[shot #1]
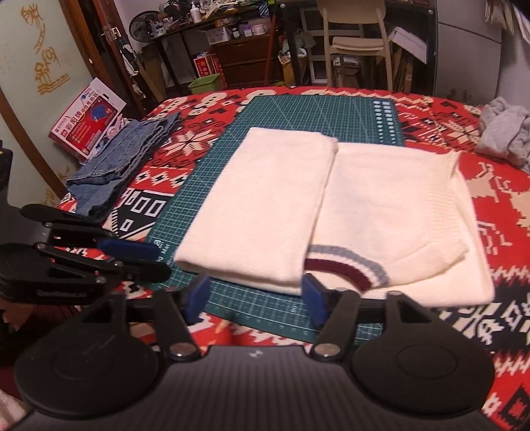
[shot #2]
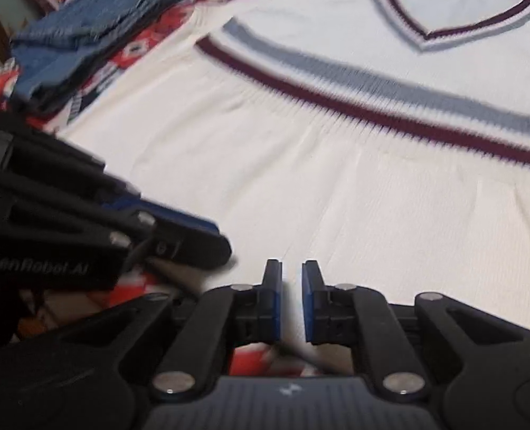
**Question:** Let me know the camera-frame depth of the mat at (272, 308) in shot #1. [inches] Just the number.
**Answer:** 8

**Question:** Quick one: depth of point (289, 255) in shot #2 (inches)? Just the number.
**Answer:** 7

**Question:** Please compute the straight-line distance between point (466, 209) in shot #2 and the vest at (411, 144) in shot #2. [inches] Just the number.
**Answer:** 2

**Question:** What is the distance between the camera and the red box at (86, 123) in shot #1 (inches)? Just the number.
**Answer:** 47

